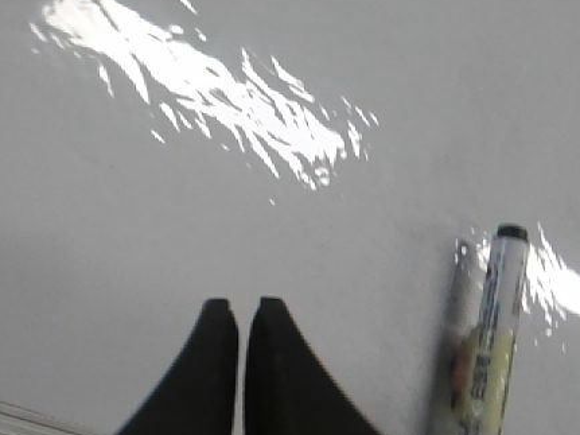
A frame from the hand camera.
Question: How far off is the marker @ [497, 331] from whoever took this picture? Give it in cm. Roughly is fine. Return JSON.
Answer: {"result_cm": 29}

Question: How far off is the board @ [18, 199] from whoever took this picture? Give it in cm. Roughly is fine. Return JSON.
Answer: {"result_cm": 20}

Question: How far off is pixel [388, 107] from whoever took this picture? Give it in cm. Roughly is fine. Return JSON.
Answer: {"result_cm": 29}

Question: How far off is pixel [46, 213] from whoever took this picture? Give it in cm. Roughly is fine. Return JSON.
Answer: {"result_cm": 20}

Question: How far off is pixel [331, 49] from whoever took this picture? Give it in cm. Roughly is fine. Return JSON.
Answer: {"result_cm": 27}

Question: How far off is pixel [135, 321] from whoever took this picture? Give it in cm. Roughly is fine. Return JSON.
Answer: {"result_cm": 22}

